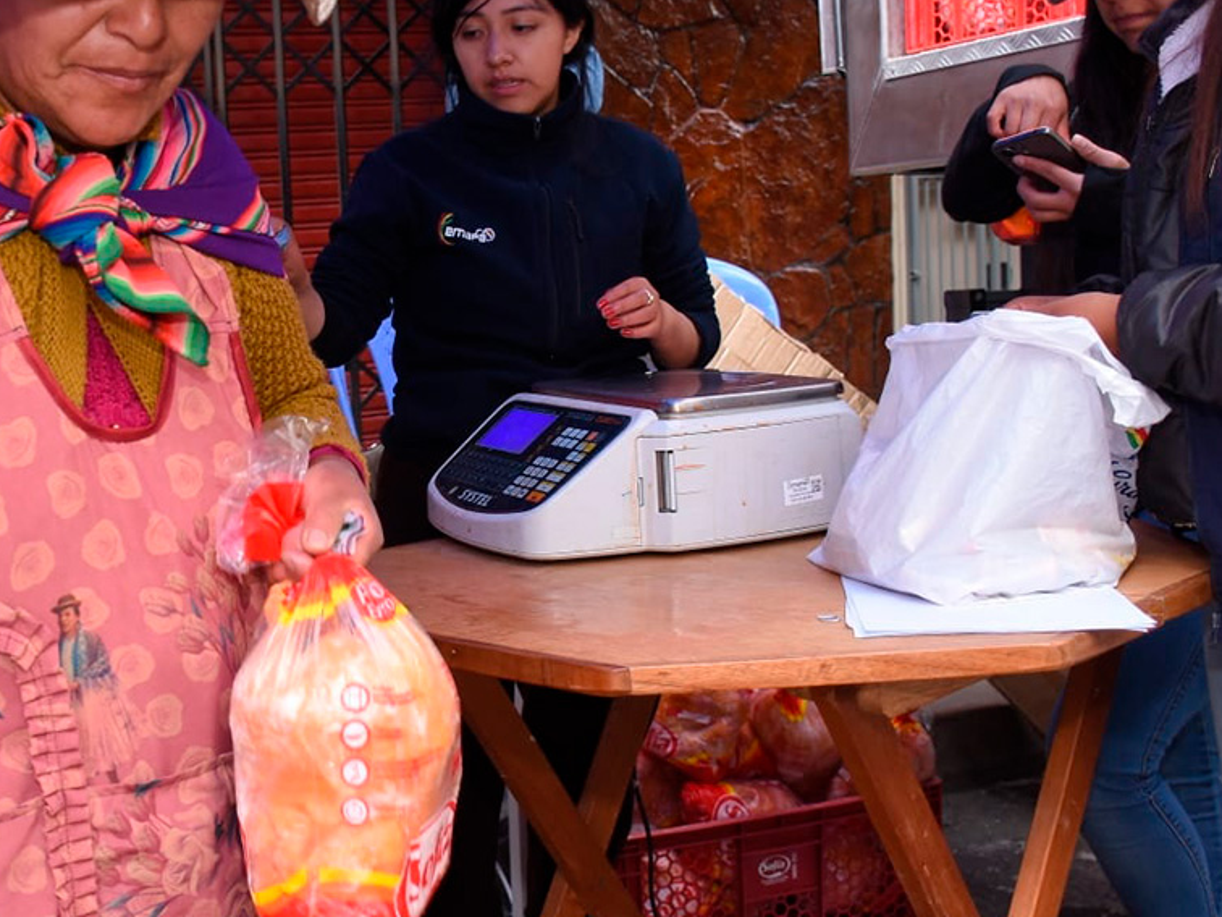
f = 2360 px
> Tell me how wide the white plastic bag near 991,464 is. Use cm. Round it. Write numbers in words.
thirty-one centimetres
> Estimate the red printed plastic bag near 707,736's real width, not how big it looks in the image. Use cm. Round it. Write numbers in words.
sixteen centimetres
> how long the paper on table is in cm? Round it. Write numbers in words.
twenty-seven centimetres
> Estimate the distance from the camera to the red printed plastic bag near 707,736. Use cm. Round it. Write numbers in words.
three hundred ten centimetres
